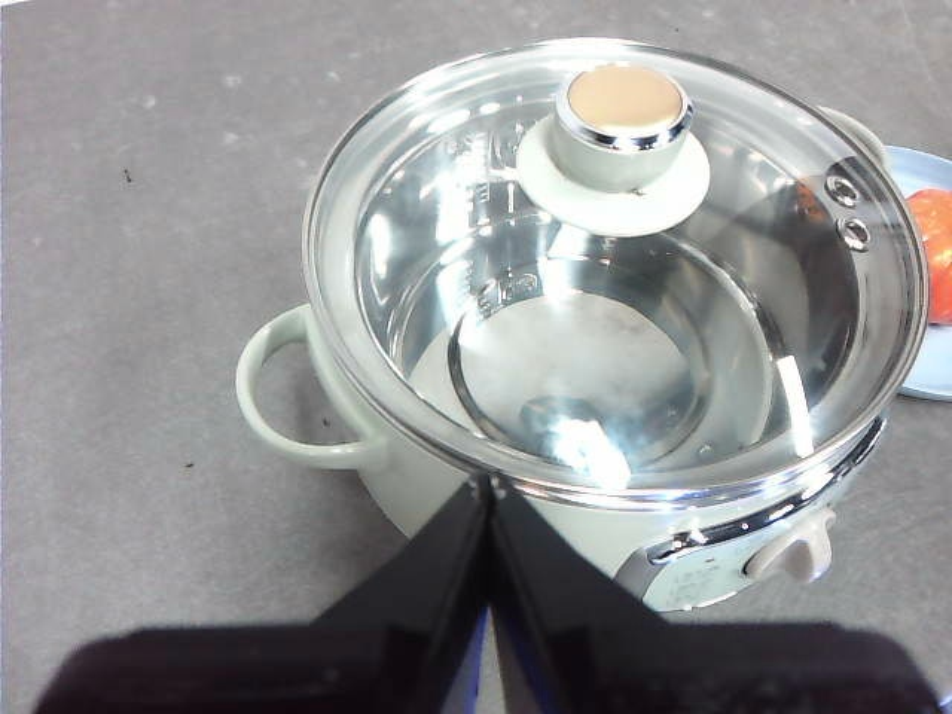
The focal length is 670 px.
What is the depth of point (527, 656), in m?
0.09
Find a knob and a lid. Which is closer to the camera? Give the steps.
Knob: at (801, 551), depth ≈ 24.5 cm
Lid: at (546, 333), depth ≈ 36.0 cm
Comparison: 24.5 < 36.0
Answer: knob
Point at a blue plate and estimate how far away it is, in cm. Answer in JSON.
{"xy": [917, 170], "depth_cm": 46.8}
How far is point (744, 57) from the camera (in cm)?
55.6
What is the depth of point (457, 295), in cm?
35.4
